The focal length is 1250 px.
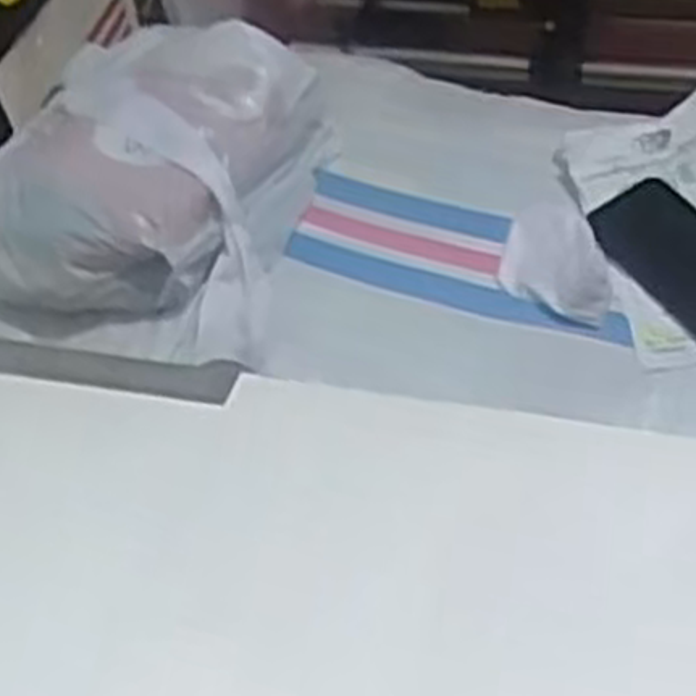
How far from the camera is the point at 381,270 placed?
98.9cm

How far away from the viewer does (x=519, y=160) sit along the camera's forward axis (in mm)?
1070

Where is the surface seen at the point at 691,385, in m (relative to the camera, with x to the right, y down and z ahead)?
(0.246, 0.027, 0.877)

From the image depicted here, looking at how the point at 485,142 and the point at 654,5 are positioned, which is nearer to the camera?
the point at 485,142

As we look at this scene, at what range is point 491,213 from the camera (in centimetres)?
101.6

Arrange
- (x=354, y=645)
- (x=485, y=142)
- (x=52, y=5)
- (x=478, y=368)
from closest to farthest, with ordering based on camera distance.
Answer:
(x=354, y=645)
(x=478, y=368)
(x=485, y=142)
(x=52, y=5)

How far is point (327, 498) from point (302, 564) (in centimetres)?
4.6

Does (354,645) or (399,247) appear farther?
(399,247)

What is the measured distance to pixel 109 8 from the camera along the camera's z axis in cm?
207.0

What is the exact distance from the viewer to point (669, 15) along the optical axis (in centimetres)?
196.7

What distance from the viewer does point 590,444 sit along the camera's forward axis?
74.9cm

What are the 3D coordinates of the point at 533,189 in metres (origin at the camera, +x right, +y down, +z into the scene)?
(0.155, -0.132, 1.027)

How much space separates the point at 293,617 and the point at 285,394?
0.522ft

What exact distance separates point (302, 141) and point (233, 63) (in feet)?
0.28

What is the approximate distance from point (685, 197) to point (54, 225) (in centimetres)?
49.1

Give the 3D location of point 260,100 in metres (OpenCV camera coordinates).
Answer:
(-0.070, -0.199, 1.007)

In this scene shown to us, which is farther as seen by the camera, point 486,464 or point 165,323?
point 165,323

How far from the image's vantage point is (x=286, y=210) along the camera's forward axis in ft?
3.32

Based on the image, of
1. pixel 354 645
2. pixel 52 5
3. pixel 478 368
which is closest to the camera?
pixel 354 645

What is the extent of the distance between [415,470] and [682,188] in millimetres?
375

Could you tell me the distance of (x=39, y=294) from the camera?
97.7 centimetres

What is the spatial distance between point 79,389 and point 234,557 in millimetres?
187

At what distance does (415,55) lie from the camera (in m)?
2.07
